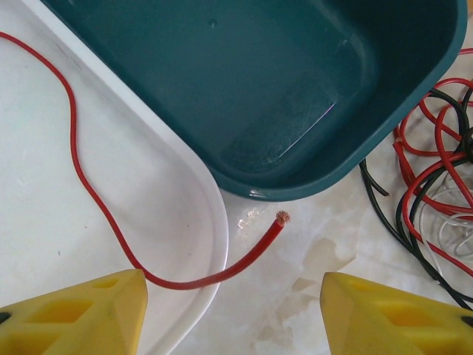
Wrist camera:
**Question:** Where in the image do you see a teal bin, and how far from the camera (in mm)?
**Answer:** (244,81), 194 mm

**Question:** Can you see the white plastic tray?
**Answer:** yes

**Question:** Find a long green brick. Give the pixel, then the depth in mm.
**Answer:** This photo doesn't show any long green brick.

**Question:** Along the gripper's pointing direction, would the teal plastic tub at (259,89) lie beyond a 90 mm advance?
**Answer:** yes

